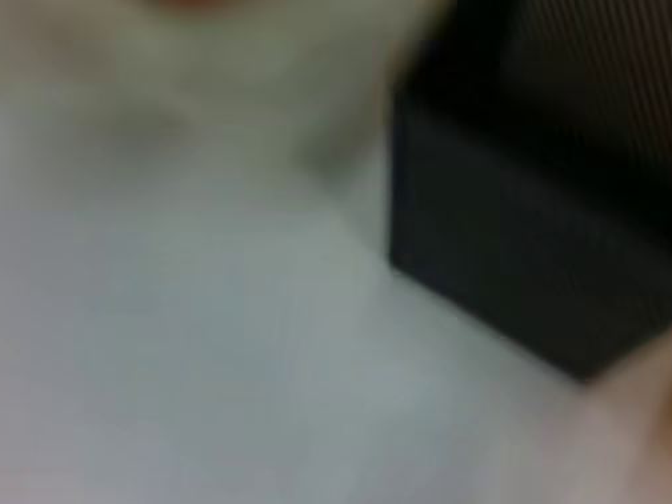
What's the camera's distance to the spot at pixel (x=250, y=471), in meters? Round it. 0.23
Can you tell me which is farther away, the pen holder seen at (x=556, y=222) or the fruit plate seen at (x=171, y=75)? fruit plate
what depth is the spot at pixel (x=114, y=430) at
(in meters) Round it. 0.24
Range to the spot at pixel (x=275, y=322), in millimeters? 245
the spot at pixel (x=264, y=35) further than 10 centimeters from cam yep
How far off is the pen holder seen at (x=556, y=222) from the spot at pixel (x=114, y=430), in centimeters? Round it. 15
